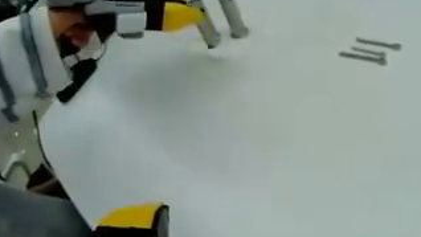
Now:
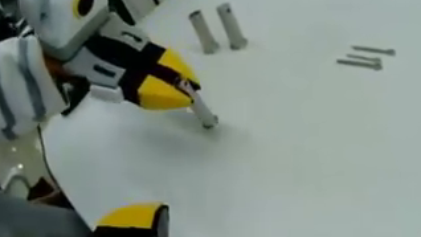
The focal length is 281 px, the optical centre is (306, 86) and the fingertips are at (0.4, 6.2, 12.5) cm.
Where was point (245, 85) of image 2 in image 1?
[247, 75]
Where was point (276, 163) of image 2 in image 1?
[276, 157]
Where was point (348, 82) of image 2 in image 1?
[353, 76]
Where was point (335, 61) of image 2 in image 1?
[338, 53]
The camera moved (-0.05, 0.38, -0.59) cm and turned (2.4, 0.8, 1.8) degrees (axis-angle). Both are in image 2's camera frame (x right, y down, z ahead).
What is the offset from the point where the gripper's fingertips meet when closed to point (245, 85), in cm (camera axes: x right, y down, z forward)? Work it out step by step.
In image 1: (247, 75)
Lens distortion: small
With the camera's turn undone = (247, 75) rotated by (-2.4, -0.8, -1.8) degrees = (243, 89)
Parallax in y = 89 - 85 = 4 px, too small to triangulate
Depth by eye ≈ 32.3 cm
Right of the camera = (x - centre x) * depth / focal length = (245 - 306) * 32.3 / 281 = -7.0 cm
Down from the camera = (y - centre y) * depth / focal length = (85 - 86) * 32.3 / 281 = -0.1 cm
Offset = (right, down, depth) - fingertips = (-7.0, -0.1, 32.3) - (0.4, 6.2, 12.5) = (-7.4, -6.3, 19.8) cm
Between the fingers? no
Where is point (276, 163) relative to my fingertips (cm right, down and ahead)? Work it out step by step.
In image 1: (276, 157)
Lens distortion: small
With the camera's turn undone = (276, 157) rotated by (-2.4, -0.8, -1.8) degrees = (274, 171)
Parallax in y = 171 - 163 = 8 px, too small to triangulate
Depth by eye ≈ 23.9 cm
Right of the camera ≈ -2.7 cm
Down from the camera ≈ 6.8 cm
Offset = (right, down, depth) - fingertips = (-2.7, 6.8, 23.9) - (0.4, 6.2, 12.5) = (-3.1, 0.6, 11.4) cm
Between the fingers? no
